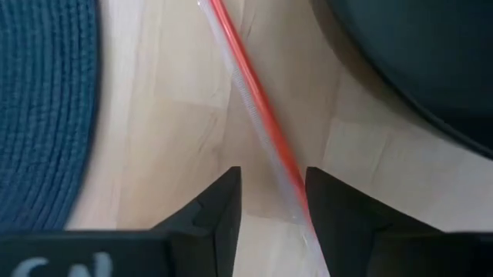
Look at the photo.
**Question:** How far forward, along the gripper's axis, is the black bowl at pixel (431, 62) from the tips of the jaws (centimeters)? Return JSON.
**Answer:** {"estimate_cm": 2.2}

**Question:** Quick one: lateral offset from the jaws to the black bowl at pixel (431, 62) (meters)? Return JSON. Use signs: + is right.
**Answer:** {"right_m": 0.075}

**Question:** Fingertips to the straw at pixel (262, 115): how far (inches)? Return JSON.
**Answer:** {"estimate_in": 1.3}

